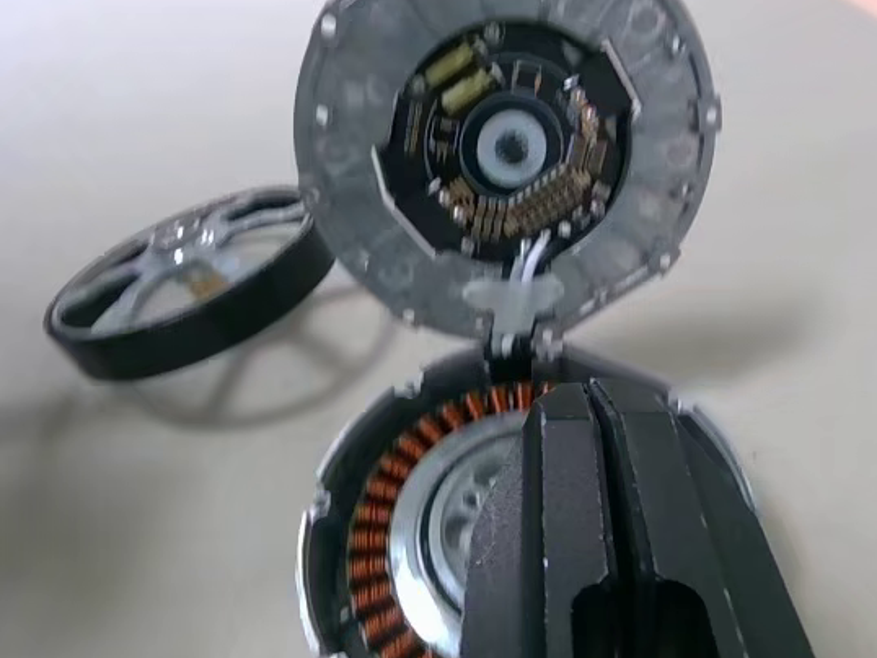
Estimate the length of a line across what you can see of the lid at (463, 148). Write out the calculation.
True span ≈ 9.2 cm
Edge pixels: (295, 148), (713, 148)
Span in pixels = 713 - 295 = 418 px
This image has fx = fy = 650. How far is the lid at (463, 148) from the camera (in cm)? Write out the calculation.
Distance = focal length * true span / span in pixels = 650 * 9.2 / 418 = 14.3 cm
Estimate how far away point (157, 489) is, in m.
0.18
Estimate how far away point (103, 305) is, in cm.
20.0
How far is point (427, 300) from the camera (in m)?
0.15
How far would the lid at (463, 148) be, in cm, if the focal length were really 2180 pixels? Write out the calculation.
Distance = focal length * true span / span in pixels = 2180 * 9.2 / 418 = 48.0 cm
